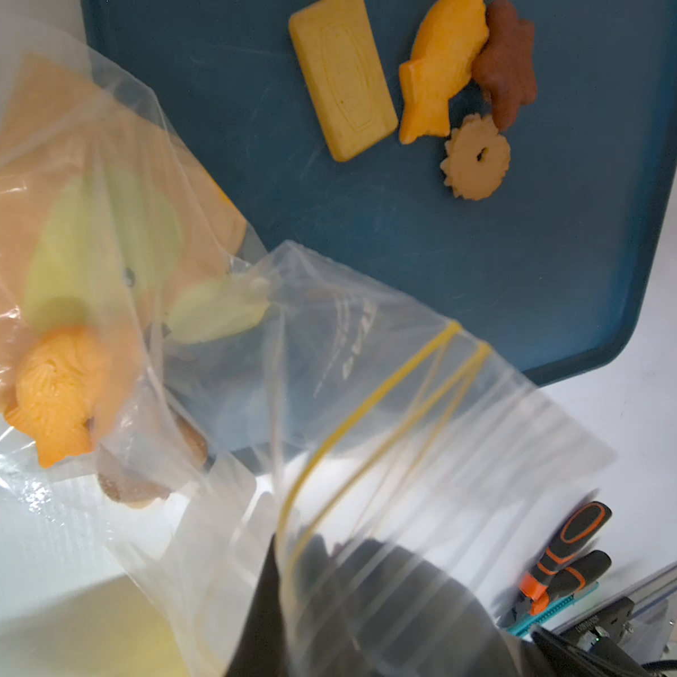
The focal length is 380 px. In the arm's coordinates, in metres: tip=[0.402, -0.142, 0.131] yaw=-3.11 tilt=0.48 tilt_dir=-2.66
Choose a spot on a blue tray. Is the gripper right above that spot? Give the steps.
Blue tray: at (531, 262)
Where the gripper would land: (205, 388)
Gap right in the picture: about 0.217 m
Gap up in the picture: about 0.052 m
Picture right, in the arm's axes = (cos(yaw), sin(yaw)) = (cos(-3.11), sin(-3.11)) = (-1.000, -0.032)
Picture up, in the arm's axes = (-sin(yaw), cos(yaw)) = (0.032, -1.000)
Move = gap right * picture right + gap up * picture up = 0.217 * (-1.000, -0.032) + 0.052 * (0.032, -1.000) = (-0.215, -0.059) m
New position = tip + move = (0.402, -0.142) + (-0.215, -0.059) = (0.187, -0.201) m
Distance to move = sqrt((-0.215)^2 + (-0.059)^2) = 0.223 m
Lined up (within 0.02 m)? 0.223 >= 0.02, so no
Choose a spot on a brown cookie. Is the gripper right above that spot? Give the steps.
Brown cookie: at (504, 74)
Where the gripper would land: (205, 388)
Gap right in the picture: about 0.152 m
Gap up in the picture: about 0.142 m
Picture right, in the arm's axes = (cos(yaw), sin(yaw)) = (cos(-3.11), sin(-3.11)) = (-1.000, -0.032)
Picture up, in the arm's axes = (-sin(yaw), cos(yaw)) = (0.032, -1.000)
Move = gap right * picture right + gap up * picture up = 0.152 * (-1.000, -0.032) + 0.142 * (0.032, -1.000) = (-0.147, -0.147) m
New position = tip + move = (0.402, -0.142) + (-0.147, -0.147) = (0.255, -0.289) m
Distance to move = sqrt((-0.147)^2 + (-0.147)^2) = 0.208 m
Lined up (within 0.02 m)? 0.208 >= 0.02, so no
